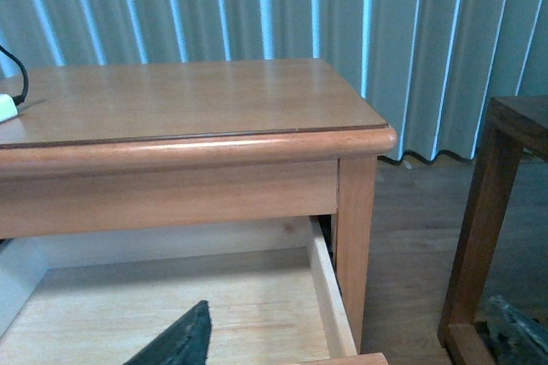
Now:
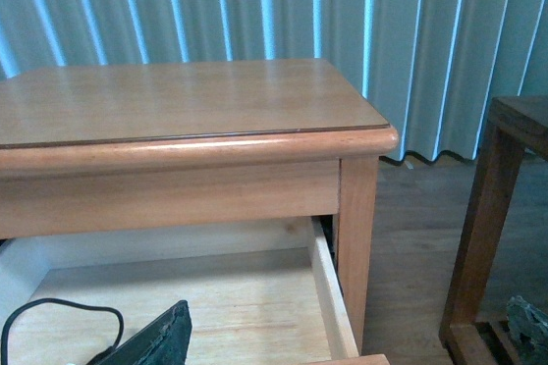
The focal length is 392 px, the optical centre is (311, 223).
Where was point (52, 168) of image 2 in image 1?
[51, 168]
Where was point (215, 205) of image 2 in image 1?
[214, 205]
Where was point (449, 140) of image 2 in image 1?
[447, 140]
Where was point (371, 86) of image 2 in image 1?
[370, 86]
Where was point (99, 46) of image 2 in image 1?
[98, 46]
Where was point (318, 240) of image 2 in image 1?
[317, 240]
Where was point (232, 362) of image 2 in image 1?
[231, 362]
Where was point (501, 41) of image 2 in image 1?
[499, 41]
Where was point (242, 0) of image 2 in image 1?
[240, 0]
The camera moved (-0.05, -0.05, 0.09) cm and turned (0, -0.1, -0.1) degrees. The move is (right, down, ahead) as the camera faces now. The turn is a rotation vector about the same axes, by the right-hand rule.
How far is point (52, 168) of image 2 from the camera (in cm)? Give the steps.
In image 1: (51, 168)
Lens distortion: small
Corrected for the turn = (51, 168) rotated by (0, 0.1, 0.1) degrees = (52, 168)
Disparity in x = 52 − 52 = 0 px, too small to triangulate
Depth by eye ≈ 32.4 cm
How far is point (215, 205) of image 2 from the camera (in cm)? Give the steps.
In image 1: (214, 205)
Lens distortion: small
Corrected for the turn = (214, 205) rotated by (0, 0.1, 0.1) degrees = (215, 205)
Disparity in x = 215 − 215 = 0 px, too small to triangulate
Depth by eye ≈ 37.6 cm
